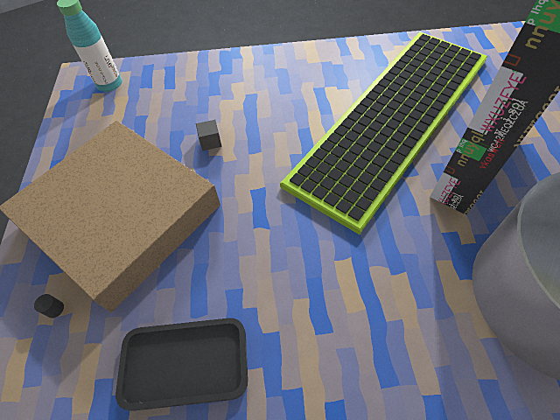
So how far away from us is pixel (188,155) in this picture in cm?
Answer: 57.1 centimetres
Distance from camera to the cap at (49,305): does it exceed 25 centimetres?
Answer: Yep
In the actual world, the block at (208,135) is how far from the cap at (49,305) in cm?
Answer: 29.9 centimetres
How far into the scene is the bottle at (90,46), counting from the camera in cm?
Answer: 58.6 centimetres
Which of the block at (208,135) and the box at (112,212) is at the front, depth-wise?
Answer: The box
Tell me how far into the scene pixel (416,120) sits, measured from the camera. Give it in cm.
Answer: 57.4 centimetres
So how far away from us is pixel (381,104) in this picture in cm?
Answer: 59.2 centimetres
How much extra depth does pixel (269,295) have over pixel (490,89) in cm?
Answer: 9.1 centimetres
